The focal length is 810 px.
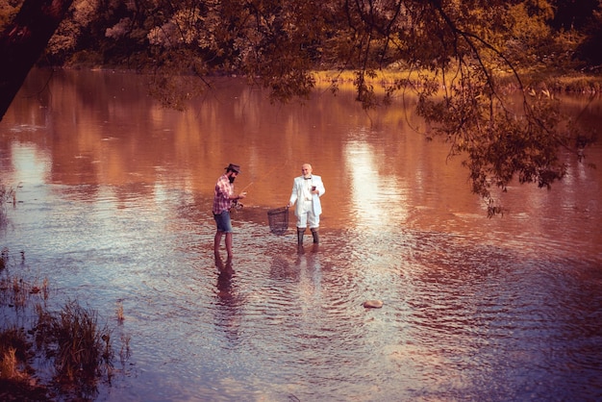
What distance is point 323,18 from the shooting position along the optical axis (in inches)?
463

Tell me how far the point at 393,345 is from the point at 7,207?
11698 millimetres

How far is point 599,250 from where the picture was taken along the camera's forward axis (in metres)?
15.6

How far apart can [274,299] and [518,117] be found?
4.71m

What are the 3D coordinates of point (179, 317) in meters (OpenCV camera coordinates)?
(-1.76, 1.69, 11.75)

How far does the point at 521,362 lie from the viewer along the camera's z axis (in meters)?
10.3

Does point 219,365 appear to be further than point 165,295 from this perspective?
No

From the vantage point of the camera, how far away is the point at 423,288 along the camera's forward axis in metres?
13.3

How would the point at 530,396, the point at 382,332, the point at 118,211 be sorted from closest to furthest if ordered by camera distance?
1. the point at 530,396
2. the point at 382,332
3. the point at 118,211

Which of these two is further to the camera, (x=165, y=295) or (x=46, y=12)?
(x=165, y=295)

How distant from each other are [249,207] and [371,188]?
426cm

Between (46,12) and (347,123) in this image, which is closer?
(46,12)

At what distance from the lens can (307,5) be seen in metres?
11.8

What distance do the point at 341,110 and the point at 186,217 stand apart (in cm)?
3137

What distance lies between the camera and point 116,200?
20.3 meters

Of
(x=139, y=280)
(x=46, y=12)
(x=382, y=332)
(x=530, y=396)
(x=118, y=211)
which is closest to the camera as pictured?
(x=46, y=12)

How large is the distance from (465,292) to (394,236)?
387 centimetres

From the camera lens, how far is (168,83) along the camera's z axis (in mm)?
12734

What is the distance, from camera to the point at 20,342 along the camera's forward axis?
1023 centimetres

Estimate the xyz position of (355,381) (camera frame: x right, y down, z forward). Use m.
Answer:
(0.65, 2.16, 9.71)

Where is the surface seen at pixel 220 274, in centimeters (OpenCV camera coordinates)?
(-138, 126, 1391)

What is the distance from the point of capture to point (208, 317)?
38.7 ft

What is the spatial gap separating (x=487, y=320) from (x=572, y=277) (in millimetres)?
2957
